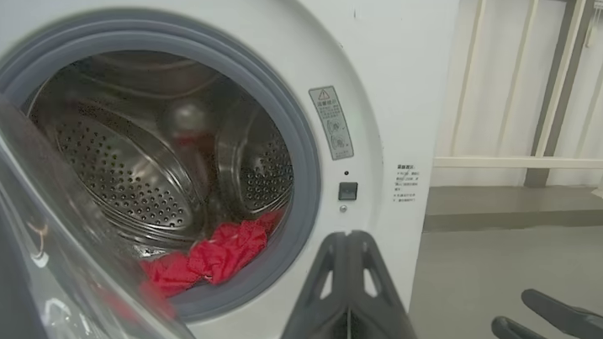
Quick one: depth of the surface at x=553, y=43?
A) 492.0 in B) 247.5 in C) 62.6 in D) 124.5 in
C)
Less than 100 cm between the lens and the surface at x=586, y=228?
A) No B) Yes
A)
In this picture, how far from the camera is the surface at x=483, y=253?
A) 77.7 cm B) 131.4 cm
B)
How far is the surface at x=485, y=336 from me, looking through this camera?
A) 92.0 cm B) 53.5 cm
A)
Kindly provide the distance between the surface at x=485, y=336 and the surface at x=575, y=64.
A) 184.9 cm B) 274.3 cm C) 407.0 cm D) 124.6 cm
D)
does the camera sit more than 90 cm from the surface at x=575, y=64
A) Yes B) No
A)
